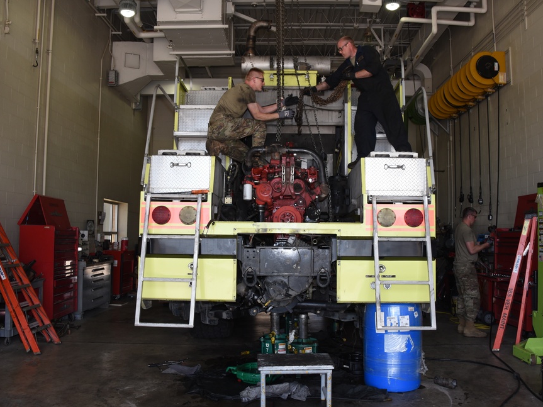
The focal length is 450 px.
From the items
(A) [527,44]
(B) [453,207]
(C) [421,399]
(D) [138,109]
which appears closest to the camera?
(C) [421,399]

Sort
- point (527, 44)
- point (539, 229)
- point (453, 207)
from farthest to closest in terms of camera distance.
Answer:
point (453, 207) > point (527, 44) > point (539, 229)

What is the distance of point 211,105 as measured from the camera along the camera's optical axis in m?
6.08

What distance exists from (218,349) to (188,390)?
164 cm

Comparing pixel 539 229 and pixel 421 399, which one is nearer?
pixel 421 399

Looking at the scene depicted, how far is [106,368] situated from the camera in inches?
193

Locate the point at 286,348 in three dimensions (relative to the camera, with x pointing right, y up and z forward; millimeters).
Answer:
(150, -1424, 4457)

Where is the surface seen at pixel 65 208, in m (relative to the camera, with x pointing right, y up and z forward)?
(-3.62, -0.09, 8.08)

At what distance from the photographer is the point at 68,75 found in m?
8.64

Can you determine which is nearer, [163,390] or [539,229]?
[163,390]

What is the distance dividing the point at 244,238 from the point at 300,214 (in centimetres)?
62

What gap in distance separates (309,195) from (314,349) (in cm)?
156

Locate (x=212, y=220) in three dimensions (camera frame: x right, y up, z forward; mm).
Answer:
(-519, -151, 4054)

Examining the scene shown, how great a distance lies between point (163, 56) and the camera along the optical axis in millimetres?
9583

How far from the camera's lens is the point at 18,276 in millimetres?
5971

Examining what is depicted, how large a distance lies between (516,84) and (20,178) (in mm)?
8209

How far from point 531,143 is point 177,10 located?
6.31 meters

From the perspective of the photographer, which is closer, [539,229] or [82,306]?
[539,229]

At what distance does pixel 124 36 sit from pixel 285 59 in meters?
6.12

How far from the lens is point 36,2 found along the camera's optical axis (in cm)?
758

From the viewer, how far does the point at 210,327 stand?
6259 mm

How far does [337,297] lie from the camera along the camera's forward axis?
3.87m

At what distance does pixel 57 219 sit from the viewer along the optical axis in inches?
300
